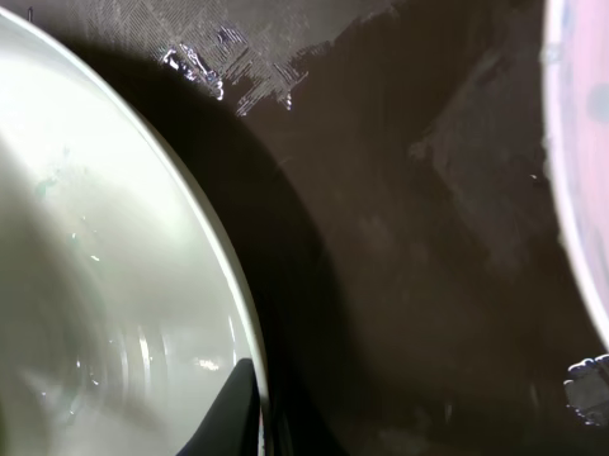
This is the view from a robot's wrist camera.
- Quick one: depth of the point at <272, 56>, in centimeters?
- 8.7cm or so.
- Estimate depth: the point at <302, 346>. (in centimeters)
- Looks like 9.9cm.
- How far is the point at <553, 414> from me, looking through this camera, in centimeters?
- Roughly 8.8cm.
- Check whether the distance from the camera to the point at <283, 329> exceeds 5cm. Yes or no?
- yes
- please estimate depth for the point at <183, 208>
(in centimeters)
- 9.3cm, roughly.
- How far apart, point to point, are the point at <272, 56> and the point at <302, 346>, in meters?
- Approximately 0.066m.
